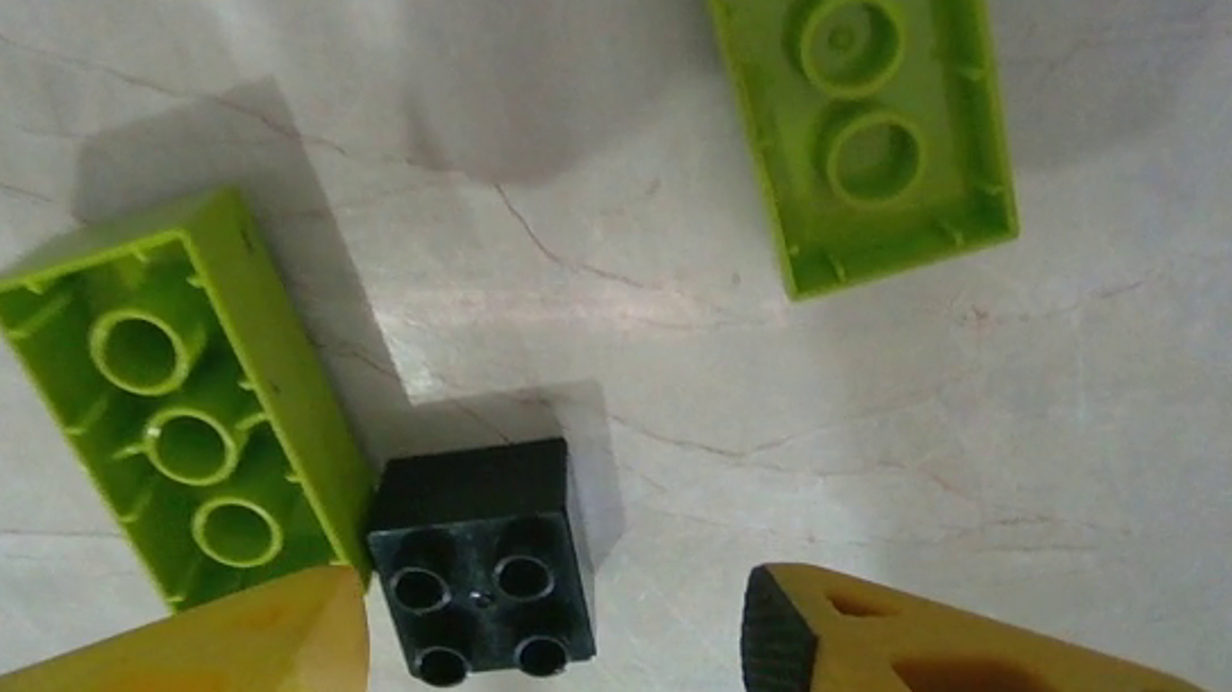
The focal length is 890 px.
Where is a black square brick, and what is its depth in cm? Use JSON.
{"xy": [479, 559], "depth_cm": 13.8}
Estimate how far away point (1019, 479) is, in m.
0.152
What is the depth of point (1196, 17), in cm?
12.0
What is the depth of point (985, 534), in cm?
15.7
